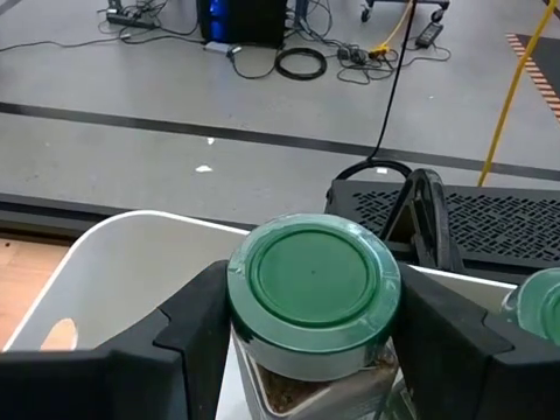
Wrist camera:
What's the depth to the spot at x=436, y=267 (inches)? 8
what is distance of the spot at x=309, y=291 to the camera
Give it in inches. 4
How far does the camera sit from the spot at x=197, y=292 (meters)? 0.08
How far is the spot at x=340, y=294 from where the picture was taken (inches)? 4
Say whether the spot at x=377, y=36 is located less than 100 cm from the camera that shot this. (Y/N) N
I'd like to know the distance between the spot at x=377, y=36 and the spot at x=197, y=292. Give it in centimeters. 256
